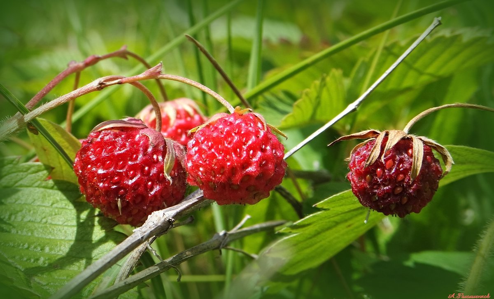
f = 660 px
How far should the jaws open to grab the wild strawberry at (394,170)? approximately 1.1cm
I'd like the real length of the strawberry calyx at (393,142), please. approximately 1.6cm
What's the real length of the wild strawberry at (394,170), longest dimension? approximately 1.6cm
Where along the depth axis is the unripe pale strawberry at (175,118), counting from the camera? approximately 10.7cm
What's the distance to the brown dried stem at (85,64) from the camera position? approximately 10.5cm
